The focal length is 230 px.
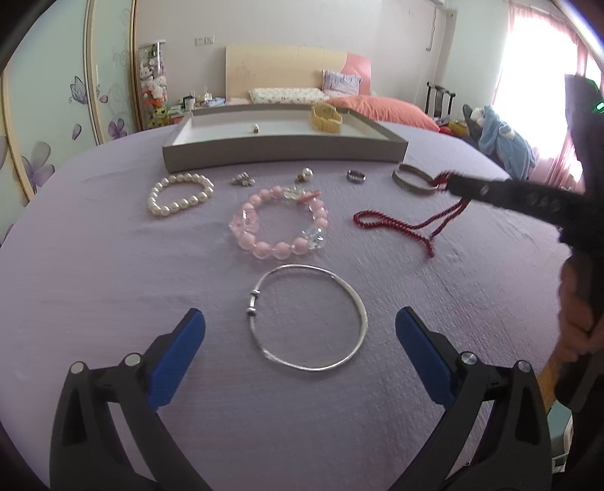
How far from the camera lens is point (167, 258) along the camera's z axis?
0.148 metres

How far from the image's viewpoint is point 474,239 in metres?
0.200

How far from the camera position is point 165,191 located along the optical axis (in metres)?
0.207

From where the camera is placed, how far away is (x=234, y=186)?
21.9 centimetres

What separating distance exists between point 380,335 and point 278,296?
0.066m

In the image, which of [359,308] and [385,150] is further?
[385,150]

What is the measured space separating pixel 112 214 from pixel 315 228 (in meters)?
0.203

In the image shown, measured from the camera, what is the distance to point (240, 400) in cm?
9.3

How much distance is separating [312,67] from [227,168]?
2207mm

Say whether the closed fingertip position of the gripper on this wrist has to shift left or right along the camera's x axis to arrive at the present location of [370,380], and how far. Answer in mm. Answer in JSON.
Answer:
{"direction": "right", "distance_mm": 37}

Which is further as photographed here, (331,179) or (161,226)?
(331,179)

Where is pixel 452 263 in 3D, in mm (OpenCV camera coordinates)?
(132, 15, 172)

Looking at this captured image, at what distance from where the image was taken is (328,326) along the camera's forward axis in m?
0.127

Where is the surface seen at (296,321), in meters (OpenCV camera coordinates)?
(-0.002, 0.043, 0.128)

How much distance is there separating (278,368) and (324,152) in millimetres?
244

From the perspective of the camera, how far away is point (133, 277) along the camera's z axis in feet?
0.437

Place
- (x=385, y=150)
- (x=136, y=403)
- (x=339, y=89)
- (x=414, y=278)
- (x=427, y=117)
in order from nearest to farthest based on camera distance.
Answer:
(x=136, y=403), (x=414, y=278), (x=385, y=150), (x=427, y=117), (x=339, y=89)

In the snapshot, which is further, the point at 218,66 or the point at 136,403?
the point at 218,66

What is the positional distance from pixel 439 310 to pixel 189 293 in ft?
0.553

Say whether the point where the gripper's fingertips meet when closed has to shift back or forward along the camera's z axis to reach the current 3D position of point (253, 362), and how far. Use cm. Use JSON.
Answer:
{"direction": "back", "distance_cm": 2.2}

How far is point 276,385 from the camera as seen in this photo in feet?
0.331

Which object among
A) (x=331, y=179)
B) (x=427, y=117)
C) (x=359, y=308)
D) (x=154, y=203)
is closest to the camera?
(x=359, y=308)

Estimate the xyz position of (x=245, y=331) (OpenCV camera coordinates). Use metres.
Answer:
(-0.031, 0.047, 0.120)

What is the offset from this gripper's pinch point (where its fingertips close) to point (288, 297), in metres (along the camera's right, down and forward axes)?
(-0.008, -0.004, 0.008)

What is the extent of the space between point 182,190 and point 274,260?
0.131m

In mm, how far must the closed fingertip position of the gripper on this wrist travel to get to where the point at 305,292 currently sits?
14

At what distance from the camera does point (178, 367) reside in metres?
0.074
